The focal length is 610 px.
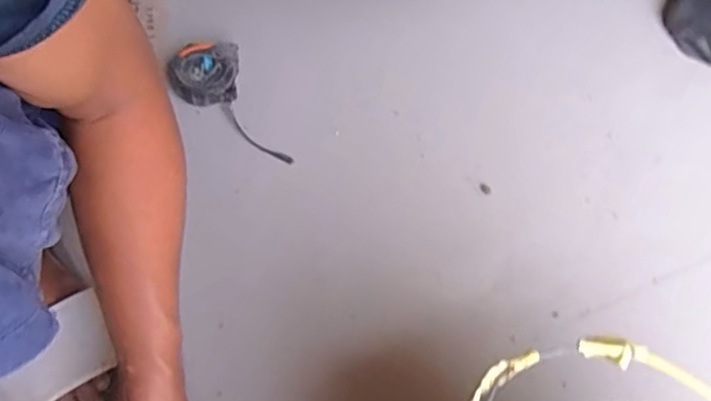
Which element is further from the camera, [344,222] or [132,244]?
[344,222]

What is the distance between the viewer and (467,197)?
25.43 inches

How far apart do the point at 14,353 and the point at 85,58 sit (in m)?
0.148

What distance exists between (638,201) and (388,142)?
0.260m

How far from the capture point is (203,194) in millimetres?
626

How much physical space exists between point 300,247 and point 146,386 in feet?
0.807

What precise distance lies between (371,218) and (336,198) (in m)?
0.042

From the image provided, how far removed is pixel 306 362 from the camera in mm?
564

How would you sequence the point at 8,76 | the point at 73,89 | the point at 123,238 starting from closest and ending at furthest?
the point at 8,76, the point at 73,89, the point at 123,238

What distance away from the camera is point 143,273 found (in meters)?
0.385

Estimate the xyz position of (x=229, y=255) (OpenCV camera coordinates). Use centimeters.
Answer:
(-12.6, 5.4, 60.3)

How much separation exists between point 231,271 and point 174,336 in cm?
19.3

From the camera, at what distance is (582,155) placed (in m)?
0.692

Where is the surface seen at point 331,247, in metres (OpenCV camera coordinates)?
(-0.025, 0.048, 0.620)

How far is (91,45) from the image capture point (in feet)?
0.997

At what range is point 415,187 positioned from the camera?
2.133 feet

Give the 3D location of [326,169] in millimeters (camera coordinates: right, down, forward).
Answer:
(-31, -33, 649)

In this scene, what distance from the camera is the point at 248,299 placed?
0.585 metres

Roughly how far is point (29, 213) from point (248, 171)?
36.6 centimetres

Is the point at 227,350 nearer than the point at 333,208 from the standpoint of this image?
Yes

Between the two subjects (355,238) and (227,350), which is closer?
(227,350)

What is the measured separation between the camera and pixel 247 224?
0.618m

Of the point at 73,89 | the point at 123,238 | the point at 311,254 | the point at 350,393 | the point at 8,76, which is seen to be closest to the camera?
the point at 8,76
